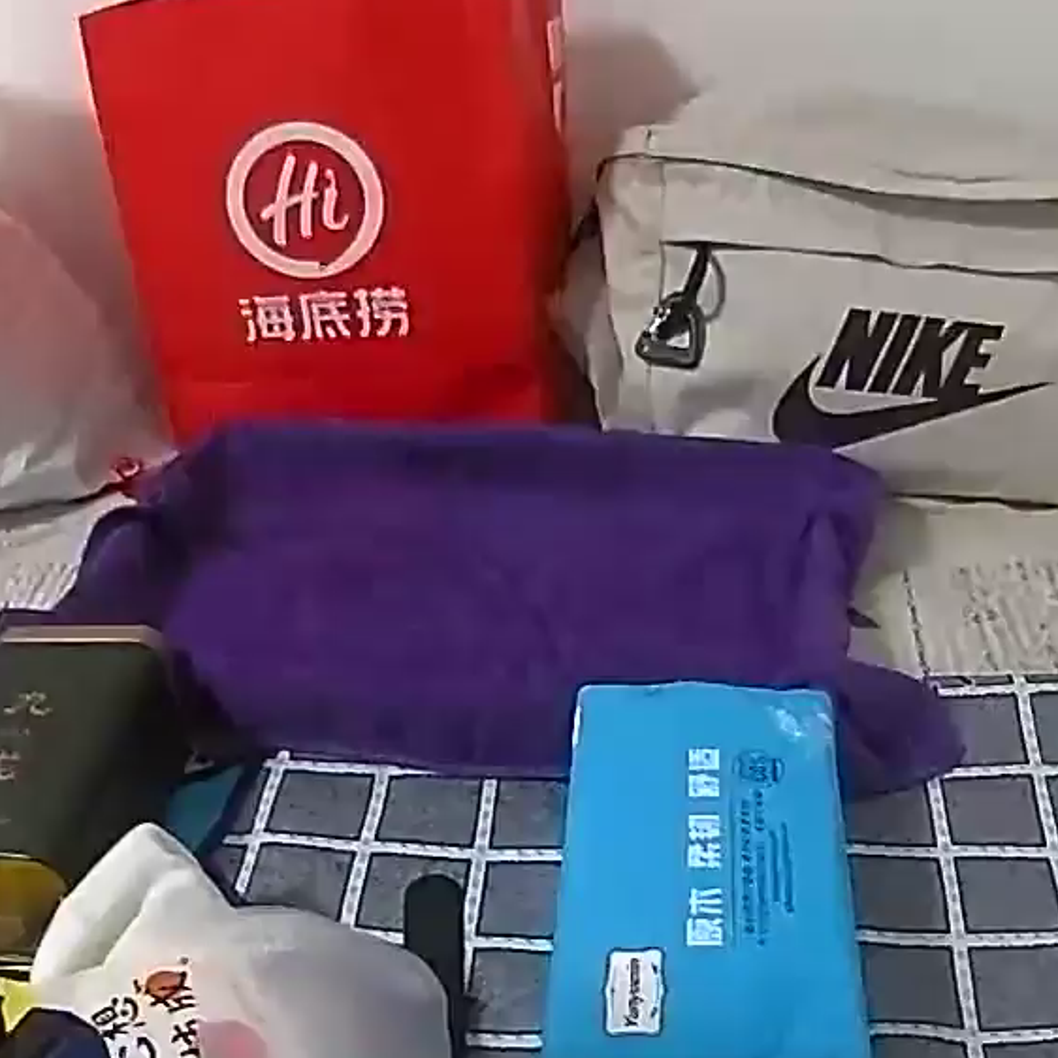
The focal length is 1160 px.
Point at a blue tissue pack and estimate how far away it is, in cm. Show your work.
Position in the image: (703, 1004)
Edge pixels: (556, 927), (855, 927)
Size in pixels = 855 - 556 = 299 px
Actual size ≈ 8.4 cm
Depth = focal length × actual size / size in pixels = 1160 × 8.4 / 299 = 32.6 cm
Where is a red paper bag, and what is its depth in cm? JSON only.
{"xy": [337, 145], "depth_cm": 51.6}
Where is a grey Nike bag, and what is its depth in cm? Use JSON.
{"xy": [976, 307], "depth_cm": 54.1}
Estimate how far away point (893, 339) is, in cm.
54.5
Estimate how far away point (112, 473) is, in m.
0.625
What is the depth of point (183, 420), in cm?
63.5
